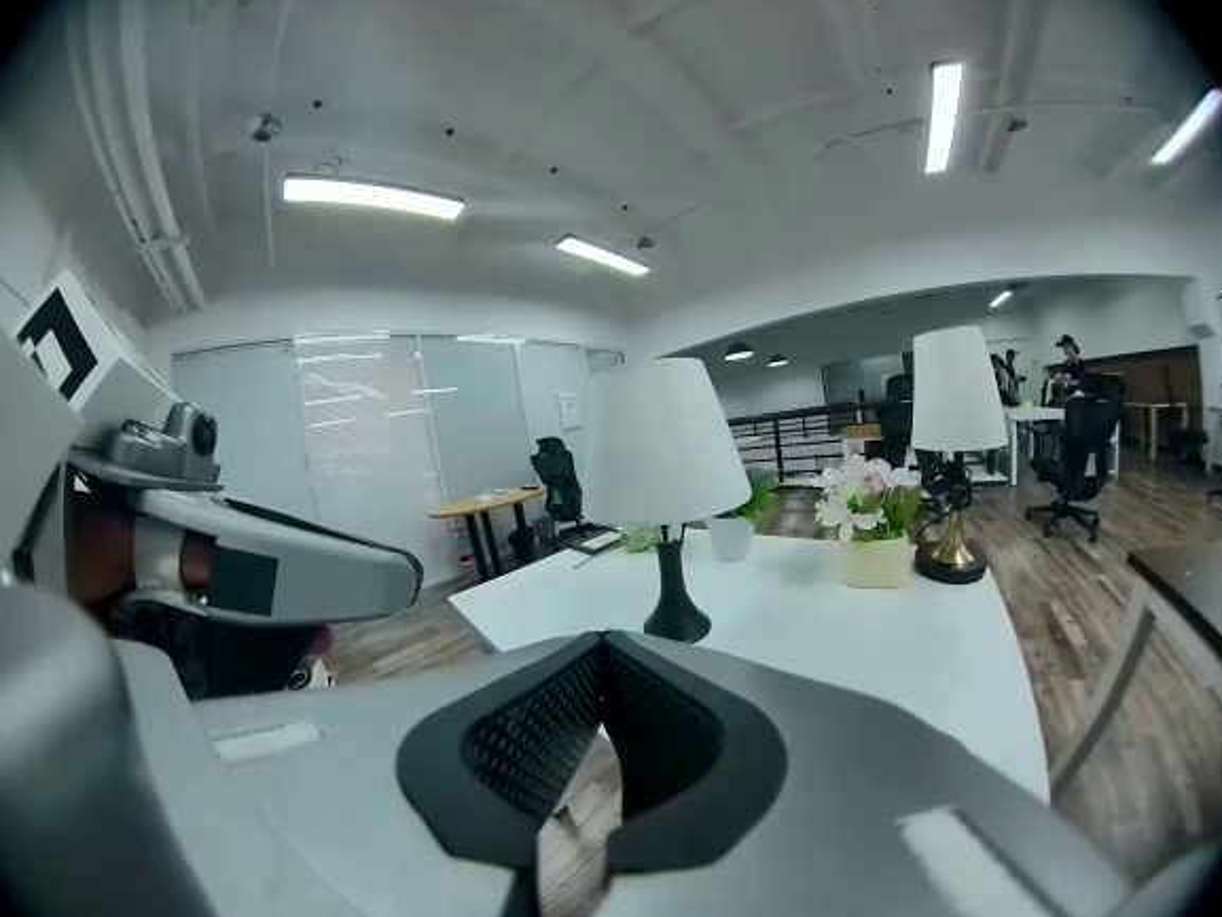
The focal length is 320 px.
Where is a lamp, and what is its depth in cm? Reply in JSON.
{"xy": [663, 462], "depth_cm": 31.0}
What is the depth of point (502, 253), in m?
3.155
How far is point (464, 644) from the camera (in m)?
1.666
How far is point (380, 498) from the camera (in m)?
2.354
